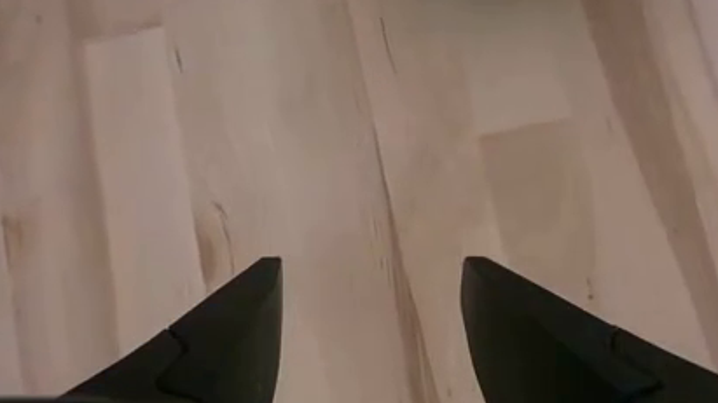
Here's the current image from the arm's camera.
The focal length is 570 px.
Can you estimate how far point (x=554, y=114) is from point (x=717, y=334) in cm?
Somewhere around 12.6 centimeters.
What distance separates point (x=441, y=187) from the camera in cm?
Close to 27.2 centimeters.
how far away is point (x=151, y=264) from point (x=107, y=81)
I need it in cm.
Around 9.3 centimeters.
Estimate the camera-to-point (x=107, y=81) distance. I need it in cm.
That's 27.2 centimeters.
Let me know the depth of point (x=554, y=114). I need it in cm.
I'd say 27.6 centimeters.
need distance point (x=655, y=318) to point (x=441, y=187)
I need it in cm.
I'd say 11.7 centimeters.
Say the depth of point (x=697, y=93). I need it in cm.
Looks like 28.0 centimeters.
